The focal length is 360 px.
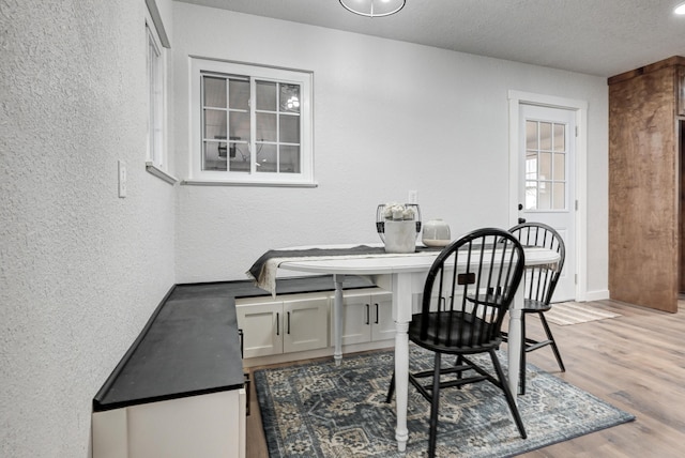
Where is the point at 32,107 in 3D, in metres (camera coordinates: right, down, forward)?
(-0.61, -0.24, 0.71)

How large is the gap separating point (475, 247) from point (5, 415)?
206cm

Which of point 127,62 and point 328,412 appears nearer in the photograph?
point 127,62

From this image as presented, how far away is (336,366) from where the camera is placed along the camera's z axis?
2.37m

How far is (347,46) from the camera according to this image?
3092 mm

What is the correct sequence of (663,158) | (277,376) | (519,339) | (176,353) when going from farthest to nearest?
(663,158), (277,376), (519,339), (176,353)

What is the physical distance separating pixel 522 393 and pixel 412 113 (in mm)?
2402

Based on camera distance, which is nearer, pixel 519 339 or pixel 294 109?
pixel 519 339

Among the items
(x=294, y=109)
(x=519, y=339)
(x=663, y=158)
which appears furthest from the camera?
(x=663, y=158)

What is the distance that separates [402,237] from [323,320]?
98 centimetres

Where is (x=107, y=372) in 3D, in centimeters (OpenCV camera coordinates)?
(-77, 47, 118)

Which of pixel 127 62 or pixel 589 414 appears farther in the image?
pixel 589 414

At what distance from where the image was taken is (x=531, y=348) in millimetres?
2092

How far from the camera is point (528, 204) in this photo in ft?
12.6

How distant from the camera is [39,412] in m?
0.72

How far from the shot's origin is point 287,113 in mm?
3002

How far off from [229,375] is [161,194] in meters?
1.32

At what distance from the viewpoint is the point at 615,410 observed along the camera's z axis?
1.79 metres

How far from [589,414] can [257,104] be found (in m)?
2.94

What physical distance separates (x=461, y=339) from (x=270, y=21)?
273 cm

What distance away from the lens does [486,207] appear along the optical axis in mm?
3609

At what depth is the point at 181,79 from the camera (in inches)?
105

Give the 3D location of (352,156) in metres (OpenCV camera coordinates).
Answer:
(0.09, -0.63, 3.13)
